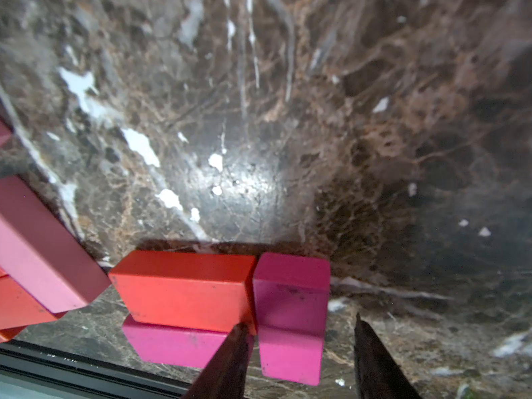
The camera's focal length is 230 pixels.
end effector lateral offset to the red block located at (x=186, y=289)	Left: 5 centimeters
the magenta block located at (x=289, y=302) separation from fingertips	2 centimeters
